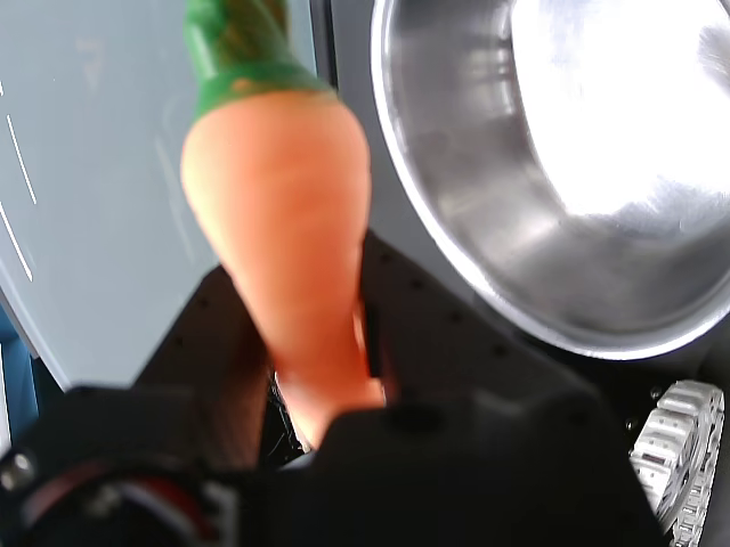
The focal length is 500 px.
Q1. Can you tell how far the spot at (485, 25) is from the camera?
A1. 9.7in.

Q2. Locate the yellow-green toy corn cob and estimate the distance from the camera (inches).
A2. Yellow-green toy corn cob not found.

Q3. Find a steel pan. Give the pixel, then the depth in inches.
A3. (479, 215), 10.8in

